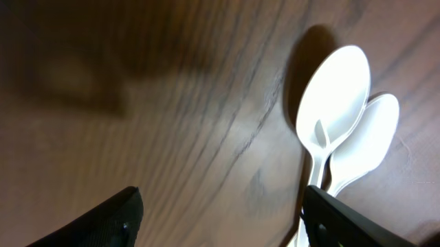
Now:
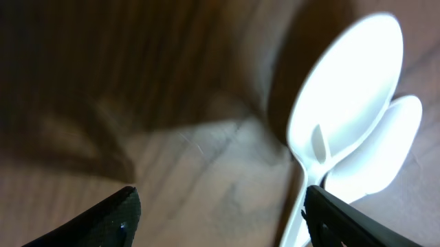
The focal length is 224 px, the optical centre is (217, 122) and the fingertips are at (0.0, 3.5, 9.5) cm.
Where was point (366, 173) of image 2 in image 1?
[360, 155]
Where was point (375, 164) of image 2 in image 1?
[366, 147]
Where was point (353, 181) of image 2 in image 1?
[352, 160]
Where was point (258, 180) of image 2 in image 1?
[278, 164]
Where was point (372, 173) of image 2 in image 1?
[365, 155]
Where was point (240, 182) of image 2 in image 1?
[264, 166]
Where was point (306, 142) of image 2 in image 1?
[311, 133]
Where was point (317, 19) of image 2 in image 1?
[310, 49]
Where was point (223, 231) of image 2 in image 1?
[252, 212]
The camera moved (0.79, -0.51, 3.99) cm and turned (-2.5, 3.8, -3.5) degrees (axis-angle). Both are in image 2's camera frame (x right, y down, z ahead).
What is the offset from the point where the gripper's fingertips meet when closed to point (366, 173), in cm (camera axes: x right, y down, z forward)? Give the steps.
Same point in image 1: (360, 155)
Lens distortion: small
Without the rotation = (360, 155) rotated by (2.5, -3.8, 3.5) degrees = (337, 152)
Parallax in x = 337 - 366 = -29 px
Pixels from centre = 337 - 217 = 120 px
Depth = (focal length * move right - pixels from centre * move ahead) / parallax = (224 * 0.79 - 120 * 3.99) / (-29) = (176.96 - 478.8) / (-29) = -301.84 / (-29) = 10.4 cm
Right of the camera = (x - centre x) * depth / focal length = (366 - 217) * 10.4 / 224 = 6.9 cm
Down from the camera = (y - centre y) * depth / focal length = (173 - 122) * 10.4 / 224 = 2.4 cm
Offset = (right, down, depth) - fingertips = (6.9, 2.4, 10.4) - (0.0, 3.5, 9.5) = (6.9, -1.1, 0.9) cm
Is that point where the fingertips would close? no
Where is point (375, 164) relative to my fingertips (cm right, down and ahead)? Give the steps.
Same point in image 1: (366, 147)
Lens distortion: small
Without the rotation = (366, 147) rotated by (2.5, -3.8, 3.5) degrees = (343, 145)
Parallax in x = 343 - 375 = -32 px
Pixels from centre = 343 - 217 = 126 px
Depth = (focal length * move right - pixels from centre * move ahead) / parallax = (224 * 0.79 - 126 * 3.99) / (-32) = (176.96 - 502.74) / (-32) = -325.78 / (-32) = 10.2 cm
Right of the camera = (x - centre x) * depth / focal length = (375 - 217) * 10.2 / 224 = 7.2 cm
Down from the camera = (y - centre y) * depth / focal length = (164 - 122) * 10.2 / 224 = 1.9 cm
Offset = (right, down, depth) - fingertips = (7.2, 1.9, 10.2) - (0.0, 3.5, 9.5) = (7.2, -1.6, 0.7) cm
Is that point where the fingertips would close? no
